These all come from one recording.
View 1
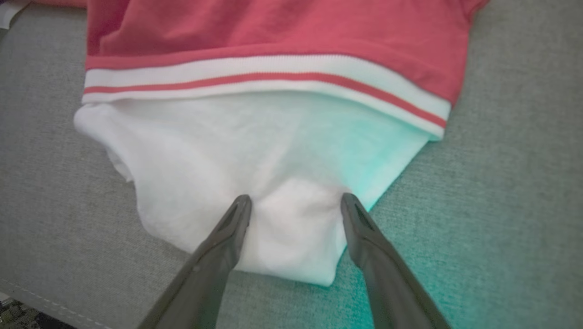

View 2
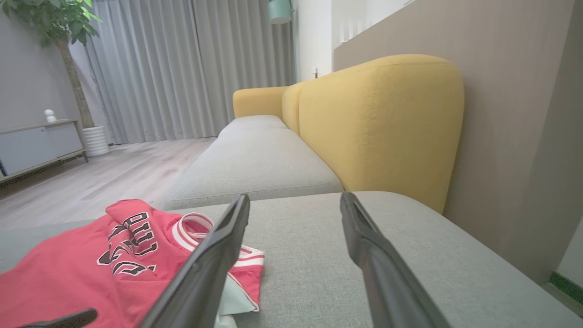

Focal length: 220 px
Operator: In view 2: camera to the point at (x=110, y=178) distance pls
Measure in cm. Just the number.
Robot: 195.7
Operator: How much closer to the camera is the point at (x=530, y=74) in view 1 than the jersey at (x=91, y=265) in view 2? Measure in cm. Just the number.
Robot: 20.8
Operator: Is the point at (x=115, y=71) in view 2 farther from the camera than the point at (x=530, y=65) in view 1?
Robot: yes
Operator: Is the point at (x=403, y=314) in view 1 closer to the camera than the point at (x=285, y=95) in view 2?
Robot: yes
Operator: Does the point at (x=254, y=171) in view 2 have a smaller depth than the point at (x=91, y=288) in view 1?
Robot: no
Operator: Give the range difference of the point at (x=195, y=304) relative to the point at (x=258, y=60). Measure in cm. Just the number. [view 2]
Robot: -340.5
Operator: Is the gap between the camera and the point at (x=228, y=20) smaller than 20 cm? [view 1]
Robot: yes
